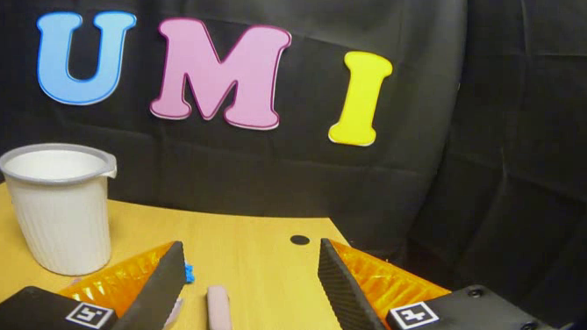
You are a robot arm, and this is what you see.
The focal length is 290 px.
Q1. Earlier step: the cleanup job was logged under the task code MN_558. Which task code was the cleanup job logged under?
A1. The cleanup job was logged under the task code MN_558.

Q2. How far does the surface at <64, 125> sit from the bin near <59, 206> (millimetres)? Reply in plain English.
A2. About 486 millimetres.

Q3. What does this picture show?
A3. A robot gripper's two fingers reach over a wooden table with a white bin and a few small items on it, in front of a black backdrop with large colourful letters.

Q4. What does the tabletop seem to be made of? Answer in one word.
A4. Wood

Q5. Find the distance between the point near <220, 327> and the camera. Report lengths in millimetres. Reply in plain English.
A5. Its depth is about 348 millimetres.

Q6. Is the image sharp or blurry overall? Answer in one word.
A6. Blurry

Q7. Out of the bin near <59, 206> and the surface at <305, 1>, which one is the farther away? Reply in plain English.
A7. The surface at <305, 1> is the more distant one.

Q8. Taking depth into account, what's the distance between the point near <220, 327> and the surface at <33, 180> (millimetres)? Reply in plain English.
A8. About 377 millimetres.

